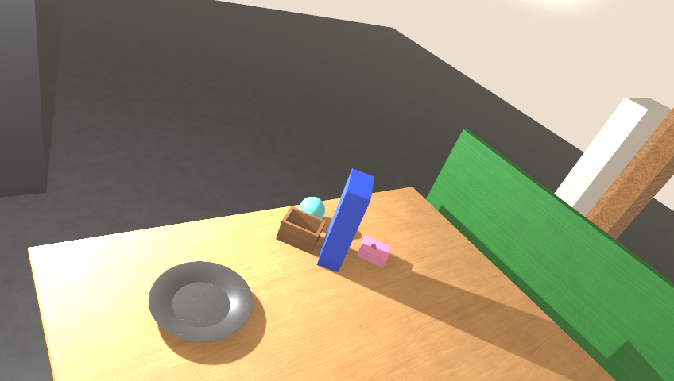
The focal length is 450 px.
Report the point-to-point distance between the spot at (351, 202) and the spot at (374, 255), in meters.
0.185 m
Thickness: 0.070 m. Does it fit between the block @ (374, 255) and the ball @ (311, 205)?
yes
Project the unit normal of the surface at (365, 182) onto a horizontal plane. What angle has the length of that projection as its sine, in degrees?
0 deg
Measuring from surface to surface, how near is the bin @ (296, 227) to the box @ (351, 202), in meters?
0.010 m
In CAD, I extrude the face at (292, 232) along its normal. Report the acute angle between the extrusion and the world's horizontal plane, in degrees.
0 deg
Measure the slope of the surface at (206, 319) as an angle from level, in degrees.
0 deg
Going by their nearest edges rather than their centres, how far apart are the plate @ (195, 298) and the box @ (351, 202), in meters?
0.161 m
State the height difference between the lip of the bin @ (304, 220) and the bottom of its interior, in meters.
0.043 m
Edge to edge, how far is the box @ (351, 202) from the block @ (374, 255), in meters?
0.031 m
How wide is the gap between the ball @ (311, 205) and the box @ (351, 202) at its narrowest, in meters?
0.037 m
